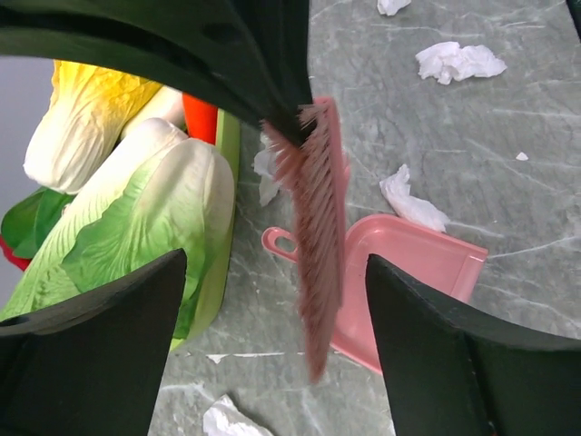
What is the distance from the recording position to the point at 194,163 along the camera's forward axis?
311mm

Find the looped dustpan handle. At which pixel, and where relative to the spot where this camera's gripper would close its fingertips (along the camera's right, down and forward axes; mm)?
(280,242), offset (-4, 6, 246)

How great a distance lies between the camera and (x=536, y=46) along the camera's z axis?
0.361m

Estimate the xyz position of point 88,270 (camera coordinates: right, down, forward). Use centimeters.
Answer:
(-16.8, 4.2, 29.5)

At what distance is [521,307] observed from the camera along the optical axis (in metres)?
0.308

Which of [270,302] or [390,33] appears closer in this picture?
[270,302]

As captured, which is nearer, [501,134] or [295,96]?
[295,96]

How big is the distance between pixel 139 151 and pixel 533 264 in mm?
390

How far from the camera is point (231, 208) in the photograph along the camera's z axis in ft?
1.129

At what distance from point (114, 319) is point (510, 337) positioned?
92mm

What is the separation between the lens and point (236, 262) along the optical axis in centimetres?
43.3

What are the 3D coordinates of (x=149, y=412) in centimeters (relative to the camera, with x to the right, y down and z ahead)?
(-4.6, 6.4, 11.7)

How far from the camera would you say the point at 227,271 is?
0.434 m

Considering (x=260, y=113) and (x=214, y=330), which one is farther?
(x=214, y=330)

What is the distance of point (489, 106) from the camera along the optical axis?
1.192ft

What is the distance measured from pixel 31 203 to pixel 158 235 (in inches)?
10.33

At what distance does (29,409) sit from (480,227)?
0.358 meters

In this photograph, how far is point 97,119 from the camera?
0.408 metres
